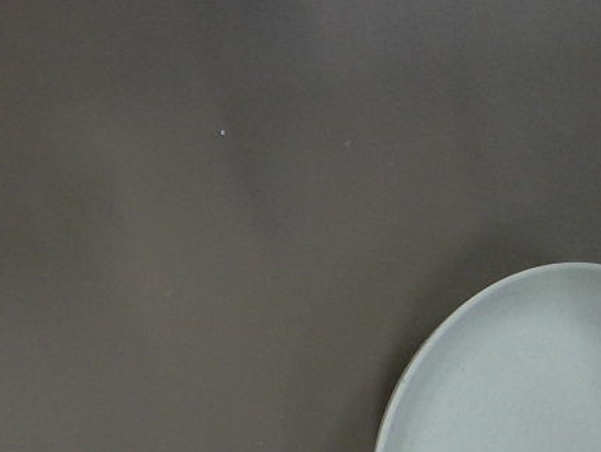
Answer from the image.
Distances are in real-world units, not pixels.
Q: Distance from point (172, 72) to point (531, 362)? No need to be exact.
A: 22 centimetres
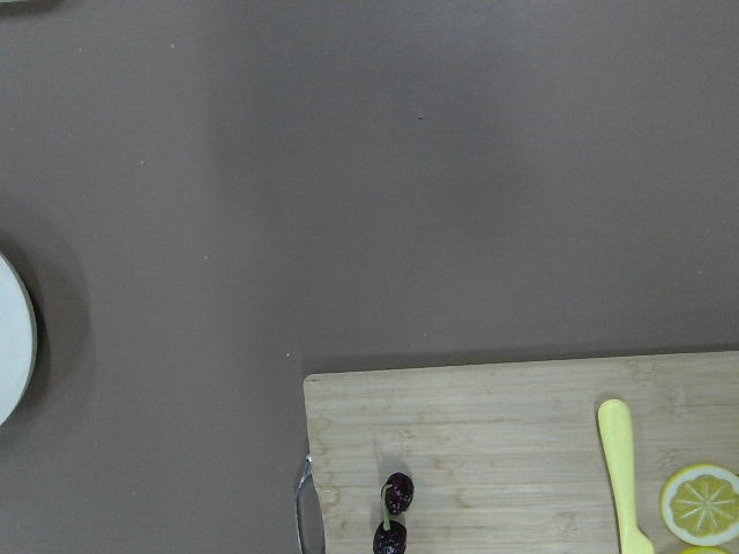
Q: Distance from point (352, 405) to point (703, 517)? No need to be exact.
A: 26 centimetres
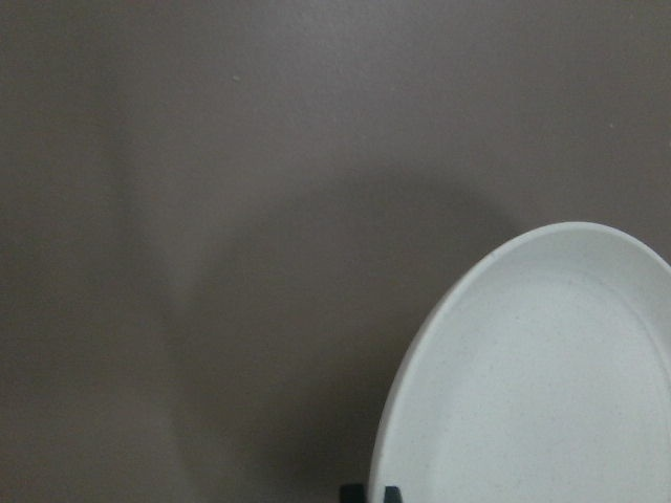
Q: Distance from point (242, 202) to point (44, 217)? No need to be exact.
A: 8 centimetres
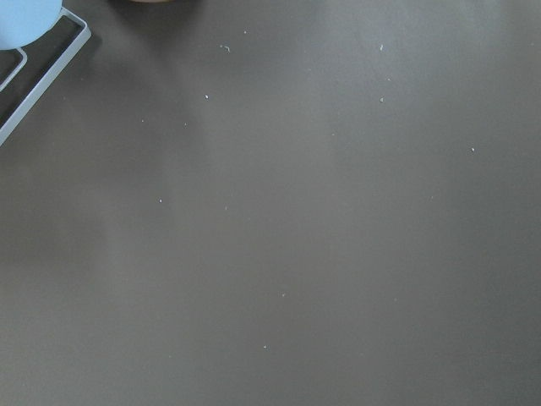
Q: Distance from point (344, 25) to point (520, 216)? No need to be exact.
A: 28 centimetres
